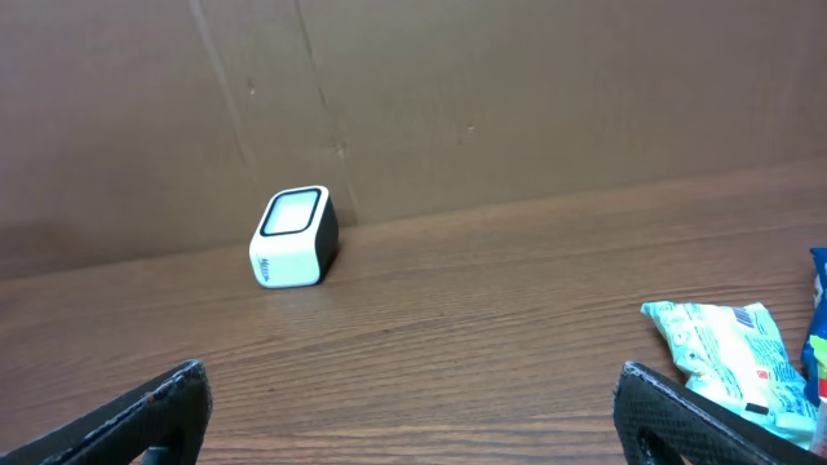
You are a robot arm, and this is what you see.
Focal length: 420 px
How far away along the pointing direction is the green packet at (725, 341) from the gripper fingertips?
Approx. 14.3 centimetres.
Must the end effector translate rightward to align with the green packet at (725, 341)? (yes/no)
Yes.
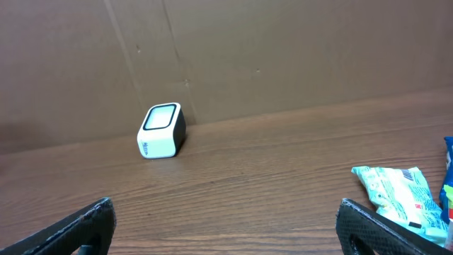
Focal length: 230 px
How far away along the pointing direction is the green packet from the gripper fingertips?
Approx. 13.2 centimetres.
Must the end effector translate rightward to align with the green packet? (yes/no)
Yes.
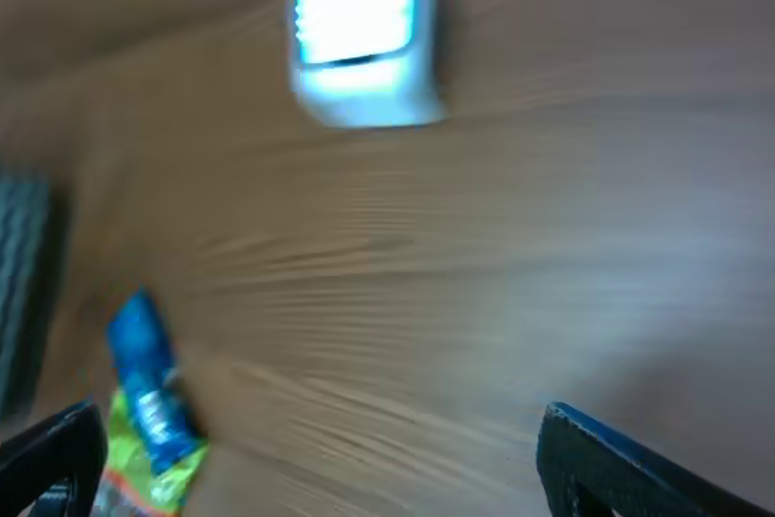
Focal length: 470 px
How far away along the pointing direction is the green packet from the gripper fingertips?
Approx. 24.0 centimetres.
Must the end effector translate rightward to align with the green packet? (yes/no)
No.
